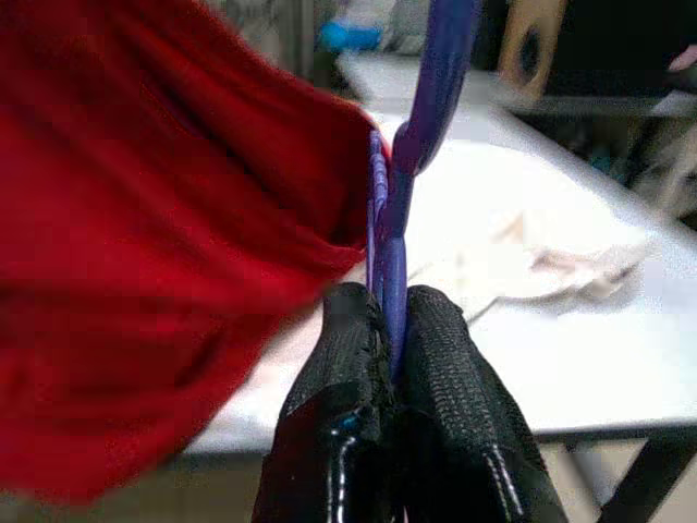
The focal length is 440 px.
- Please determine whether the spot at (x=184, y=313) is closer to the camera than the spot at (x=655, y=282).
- Yes.
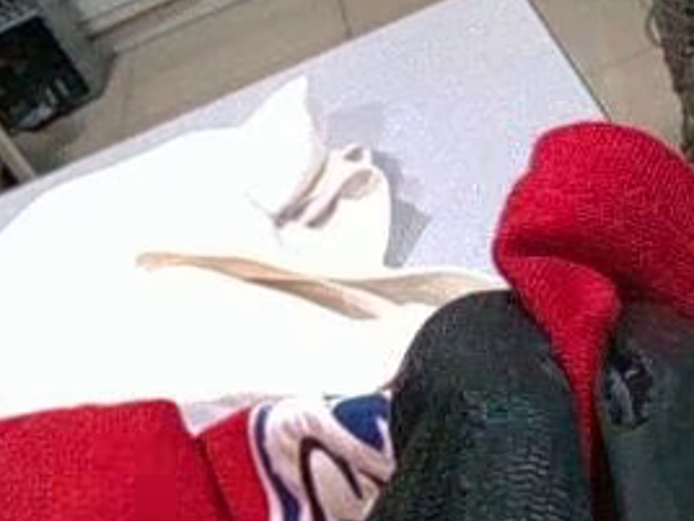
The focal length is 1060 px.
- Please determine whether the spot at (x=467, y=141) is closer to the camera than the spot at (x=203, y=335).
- No.
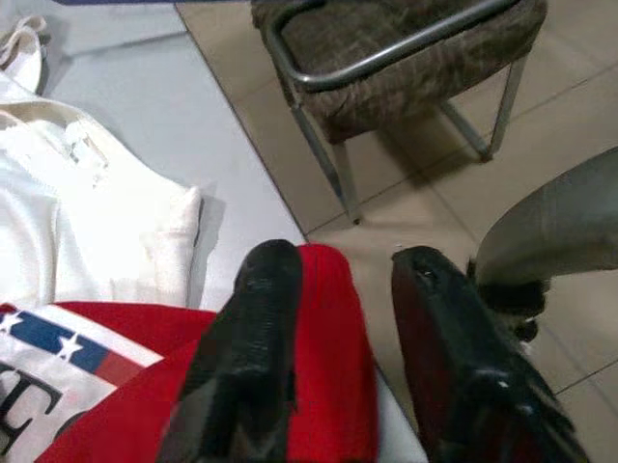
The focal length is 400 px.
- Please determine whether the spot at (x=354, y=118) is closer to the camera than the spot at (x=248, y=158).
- No.
